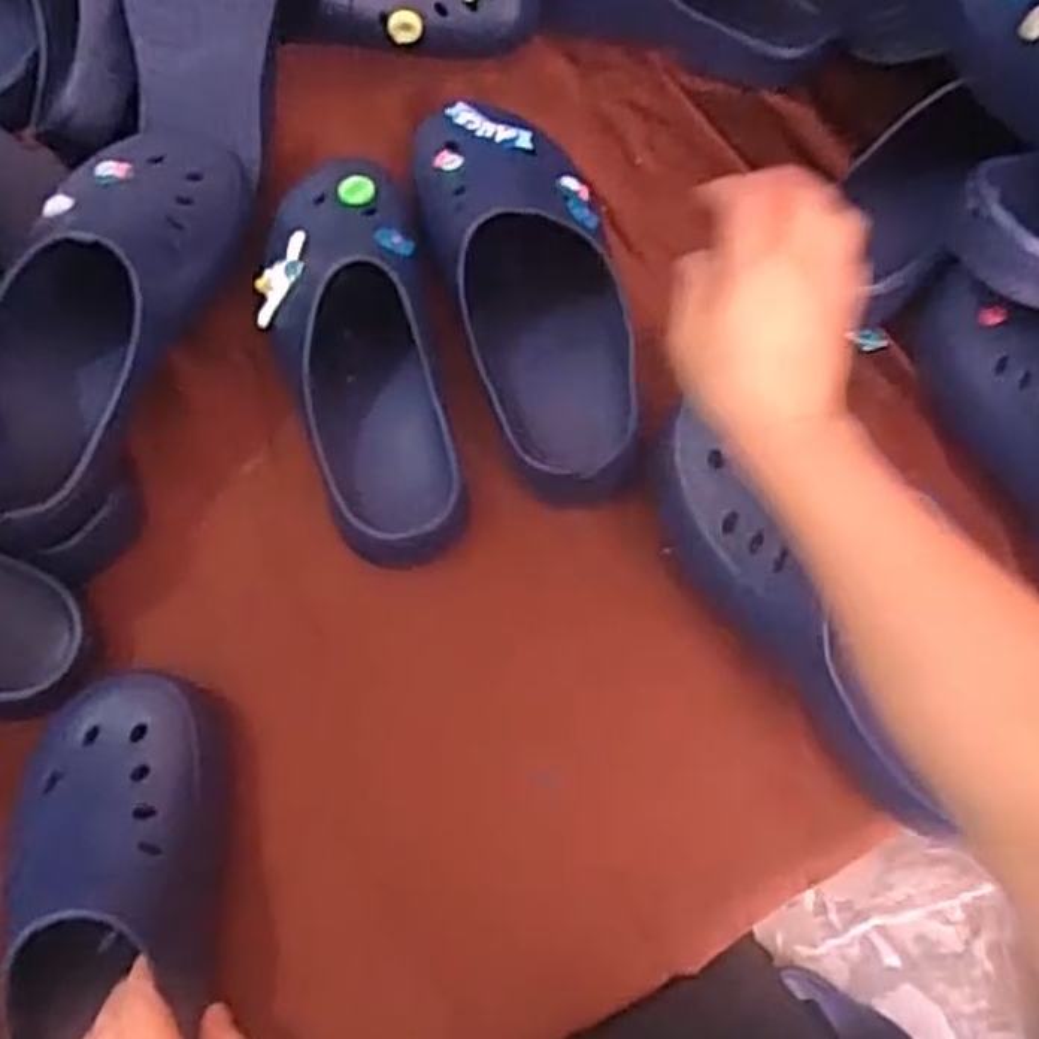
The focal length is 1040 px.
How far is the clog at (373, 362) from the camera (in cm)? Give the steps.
Edges: (317, 167), (394, 565)
True size ~ 26.2 cm
Apparent size = sqrt((394 - 317)**2 + (565 - 167)**2) = 405 px
Depth = focal length * true size / apparent size = 1040 * 26.2 / 405 = 67.3 cm
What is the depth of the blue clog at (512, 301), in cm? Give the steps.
Edges: (460, 99), (611, 493)
True size ~ 27.5 cm
Apparent size = sqrt((611 - 460)**2 + (493 - 99)**2) = 422 px
Depth = focal length * true size / apparent size = 1040 * 27.5 / 422 = 67.8 cm
